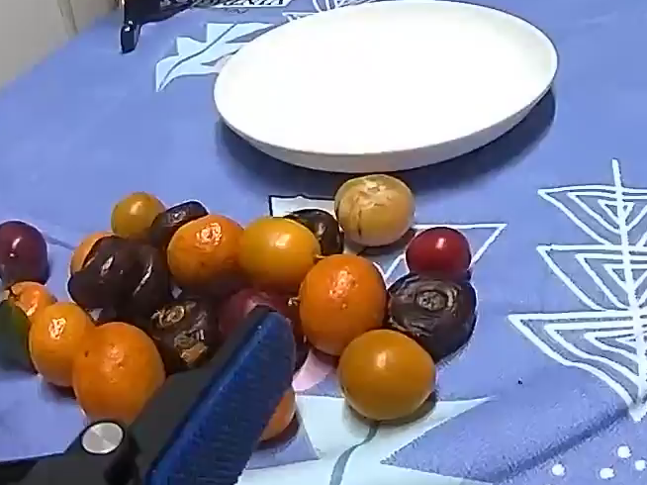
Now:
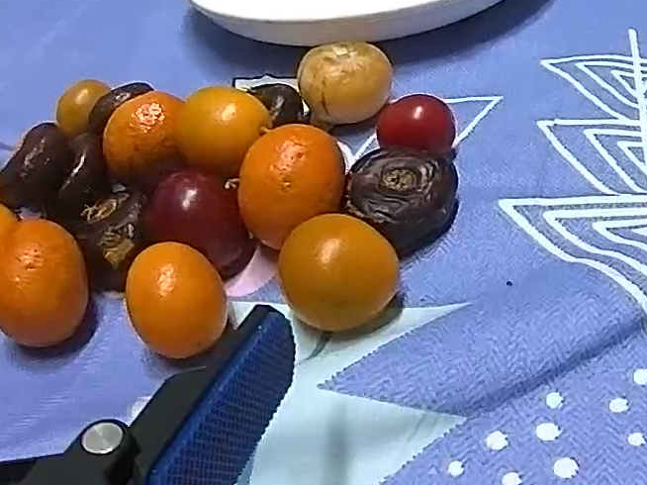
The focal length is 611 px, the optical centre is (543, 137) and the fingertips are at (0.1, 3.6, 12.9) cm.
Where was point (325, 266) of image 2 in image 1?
[379, 372]
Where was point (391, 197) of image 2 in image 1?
[425, 315]
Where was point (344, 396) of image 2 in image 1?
[400, 469]
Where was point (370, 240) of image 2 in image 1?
[413, 350]
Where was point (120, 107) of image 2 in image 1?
[182, 226]
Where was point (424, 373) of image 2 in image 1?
[459, 452]
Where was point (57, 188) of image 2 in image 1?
[129, 294]
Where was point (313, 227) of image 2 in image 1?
[367, 340]
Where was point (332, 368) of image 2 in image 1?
[389, 449]
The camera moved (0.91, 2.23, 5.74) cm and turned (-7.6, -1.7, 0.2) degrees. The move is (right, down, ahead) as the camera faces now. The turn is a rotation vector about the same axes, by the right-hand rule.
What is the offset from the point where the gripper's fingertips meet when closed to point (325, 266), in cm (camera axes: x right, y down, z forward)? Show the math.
In image 1: (379, 372)
Lens distortion: noticeable, but triangulation still works here
With the camera's turn undone = (379, 372) rotated by (7.6, 1.7, -0.2) degrees = (405, 282)
Parallax in x = 405 - 325 = 80 px
Pixels from centre = 405 - 543 = -138 px
Depth = (focal length * move right - pixels from centre * move ahead) / parallax = (611 * 0.91 - (-138) * 5.74) / 80 = (556.01 - (-792.12)) / 80 = 1348.13 / 80 = 16.9 cm
Right of the camera ≈ -6.4 cm
Down from the camera ≈ 3.8 cm
Offset = (right, down, depth) - fingertips = (-6.4, 3.8, 16.9) - (0.1, 3.6, 12.9) = (-6.5, 0.2, 4.0) cm
Between the fingers? no
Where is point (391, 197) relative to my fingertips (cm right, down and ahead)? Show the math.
In image 1: (425, 315)
Lens distortion: small
With the camera's turn undone = (425, 315) rotated by (7.6, 1.7, -0.2) degrees = (447, 230)
Parallax in x = 447 - 391 = 56 px
Pixels from centre = 447 - 543 = -96 px
Depth = (focal length * move right - pixels from centre * move ahead) / parallax = (611 * 0.91 - (-96) * 5.74) / 56 = (556.01 - (-551.04)) / 56 = 1107.05 / 56 = 19.8 cm
Right of the camera ≈ -5.1 cm
Down from the camera ≈ 2.0 cm
Offset = (right, down, depth) - fingertips = (-5.1, 2.0, 19.8) - (0.1, 3.6, 12.9) = (-5.2, -1.6, 6.9) cm
Between the fingers? no
